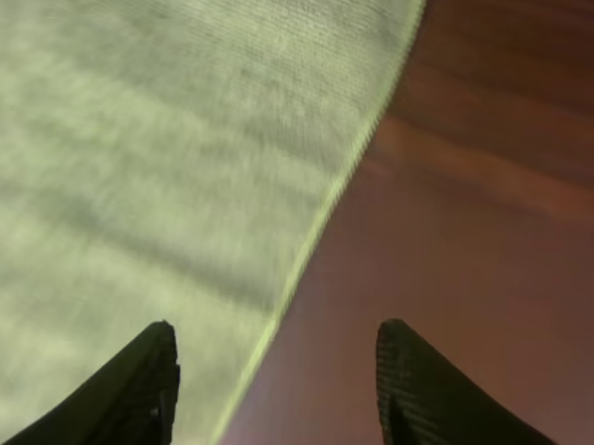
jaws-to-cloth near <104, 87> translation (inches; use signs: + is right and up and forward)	-2.9, +1.0, +5.2
